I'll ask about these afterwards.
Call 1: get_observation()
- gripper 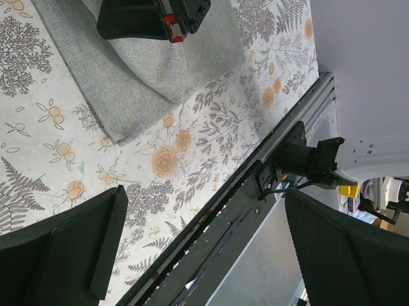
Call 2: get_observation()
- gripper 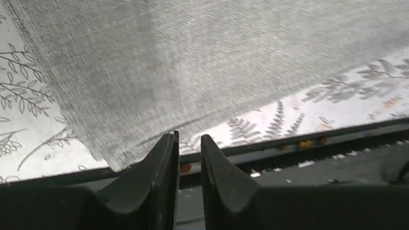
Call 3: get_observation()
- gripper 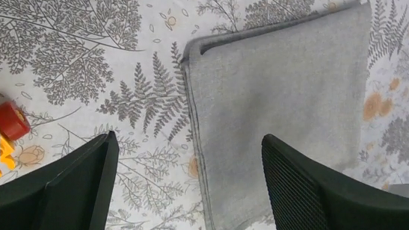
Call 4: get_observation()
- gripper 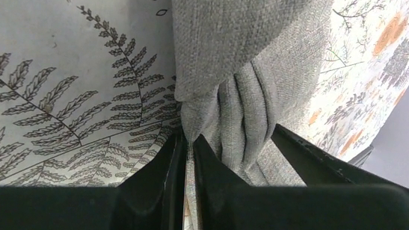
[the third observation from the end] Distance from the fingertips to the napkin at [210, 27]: 53 millimetres.
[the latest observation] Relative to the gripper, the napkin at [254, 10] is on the right.
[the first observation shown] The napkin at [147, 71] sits 190 millimetres from the gripper's fingertips.
